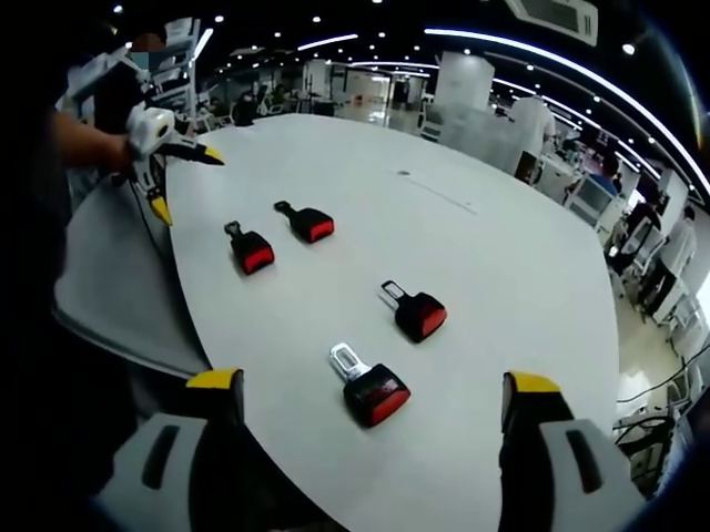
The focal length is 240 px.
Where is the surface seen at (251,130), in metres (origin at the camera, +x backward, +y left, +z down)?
(-1.107, 0.664, -0.850)

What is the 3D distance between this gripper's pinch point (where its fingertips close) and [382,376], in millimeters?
77

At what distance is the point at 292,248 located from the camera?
349 mm

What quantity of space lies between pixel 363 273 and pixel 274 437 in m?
0.234

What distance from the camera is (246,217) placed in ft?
1.329

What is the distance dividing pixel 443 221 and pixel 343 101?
17.847ft

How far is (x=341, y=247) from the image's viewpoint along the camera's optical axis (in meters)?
0.362

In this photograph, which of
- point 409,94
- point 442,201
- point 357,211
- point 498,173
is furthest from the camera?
point 409,94

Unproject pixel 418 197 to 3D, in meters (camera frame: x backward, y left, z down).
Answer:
(-0.521, -0.132, -0.174)

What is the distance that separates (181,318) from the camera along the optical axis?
9.57 inches

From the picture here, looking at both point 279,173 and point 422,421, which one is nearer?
point 422,421

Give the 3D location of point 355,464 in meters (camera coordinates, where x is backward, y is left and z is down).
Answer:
(-0.156, 0.006, 0.170)

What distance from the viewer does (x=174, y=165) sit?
0.687m

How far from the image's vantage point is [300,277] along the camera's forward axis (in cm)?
31.0

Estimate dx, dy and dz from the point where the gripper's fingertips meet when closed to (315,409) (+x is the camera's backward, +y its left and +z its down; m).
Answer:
(-0.066, 0.048, 0.068)

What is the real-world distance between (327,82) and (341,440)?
5.940 m

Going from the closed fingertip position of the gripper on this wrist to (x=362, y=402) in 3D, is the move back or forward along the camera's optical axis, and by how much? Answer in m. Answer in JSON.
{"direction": "forward", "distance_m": 0.053}

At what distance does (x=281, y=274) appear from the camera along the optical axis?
0.310 meters

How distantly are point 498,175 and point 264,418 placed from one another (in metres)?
1.068

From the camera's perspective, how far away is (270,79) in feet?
12.180

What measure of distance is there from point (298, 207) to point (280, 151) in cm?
45.8

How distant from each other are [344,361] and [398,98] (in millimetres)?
5618

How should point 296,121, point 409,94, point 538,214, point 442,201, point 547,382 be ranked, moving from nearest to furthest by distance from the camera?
point 547,382 < point 442,201 < point 538,214 < point 296,121 < point 409,94

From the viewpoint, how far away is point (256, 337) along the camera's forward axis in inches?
9.39

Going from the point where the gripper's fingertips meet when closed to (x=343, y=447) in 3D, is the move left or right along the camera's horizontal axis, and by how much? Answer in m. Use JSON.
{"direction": "left", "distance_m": 0.021}

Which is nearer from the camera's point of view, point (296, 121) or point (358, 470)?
point (358, 470)
